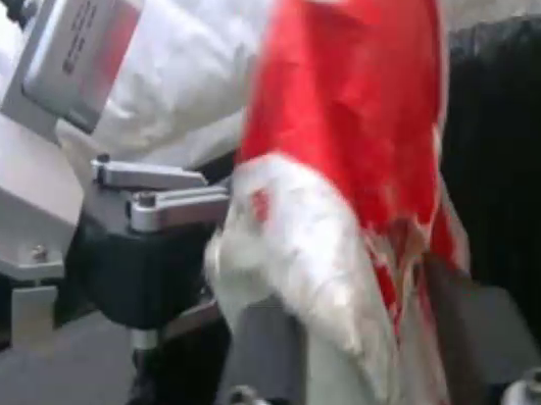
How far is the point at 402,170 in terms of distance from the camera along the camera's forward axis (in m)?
0.124

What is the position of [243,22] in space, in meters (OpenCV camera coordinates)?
(-0.031, -0.163, 0.630)

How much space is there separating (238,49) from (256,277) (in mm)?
536

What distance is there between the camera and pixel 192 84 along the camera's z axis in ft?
2.052

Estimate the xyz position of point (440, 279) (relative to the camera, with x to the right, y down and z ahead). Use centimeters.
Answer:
(4.1, 1.4, 11.5)

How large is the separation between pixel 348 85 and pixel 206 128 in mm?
537

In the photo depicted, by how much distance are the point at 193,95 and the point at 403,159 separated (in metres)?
0.526

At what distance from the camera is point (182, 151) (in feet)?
2.119

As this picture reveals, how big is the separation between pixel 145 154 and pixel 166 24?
0.117 m

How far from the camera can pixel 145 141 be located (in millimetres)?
628

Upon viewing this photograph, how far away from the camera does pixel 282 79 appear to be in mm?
120

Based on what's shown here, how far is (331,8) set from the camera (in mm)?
121

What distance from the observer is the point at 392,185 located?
0.122 meters

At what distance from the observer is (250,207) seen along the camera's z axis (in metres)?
0.120

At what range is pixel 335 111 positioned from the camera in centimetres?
11.9

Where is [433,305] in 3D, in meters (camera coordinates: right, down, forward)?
(0.040, 0.019, 0.118)
